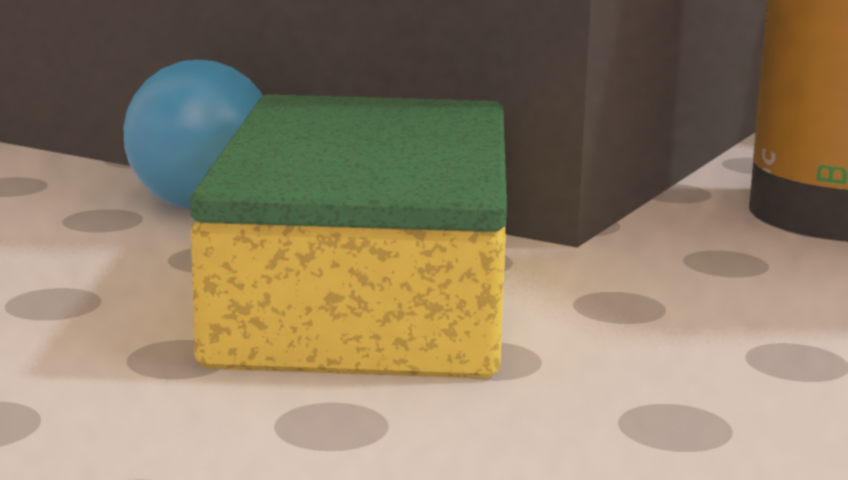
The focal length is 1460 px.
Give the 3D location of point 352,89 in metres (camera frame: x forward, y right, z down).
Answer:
(0.419, -0.020, -0.043)

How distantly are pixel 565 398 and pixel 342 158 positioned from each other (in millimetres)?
75

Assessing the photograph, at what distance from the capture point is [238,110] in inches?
15.88

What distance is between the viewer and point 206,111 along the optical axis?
399 millimetres

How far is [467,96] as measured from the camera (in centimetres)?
40.1

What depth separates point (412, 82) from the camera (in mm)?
408

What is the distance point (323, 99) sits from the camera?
38.8cm

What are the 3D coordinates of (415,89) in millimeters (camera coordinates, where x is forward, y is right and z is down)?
(409, -2, -42)

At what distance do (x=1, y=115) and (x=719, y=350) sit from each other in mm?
272

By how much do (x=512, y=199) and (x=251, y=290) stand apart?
0.12m

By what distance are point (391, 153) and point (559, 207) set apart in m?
0.08

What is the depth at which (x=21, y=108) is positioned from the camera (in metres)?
0.48

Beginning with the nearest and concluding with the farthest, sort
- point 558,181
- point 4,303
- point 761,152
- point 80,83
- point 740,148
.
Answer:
1. point 4,303
2. point 558,181
3. point 761,152
4. point 80,83
5. point 740,148

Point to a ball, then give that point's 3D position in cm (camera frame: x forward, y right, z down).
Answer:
(184, 125), at (39.8, -6.5, -3.1)

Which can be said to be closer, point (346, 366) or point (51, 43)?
point (346, 366)

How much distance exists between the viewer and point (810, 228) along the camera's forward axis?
0.41m

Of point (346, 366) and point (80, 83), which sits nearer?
point (346, 366)

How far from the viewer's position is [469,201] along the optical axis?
0.978ft
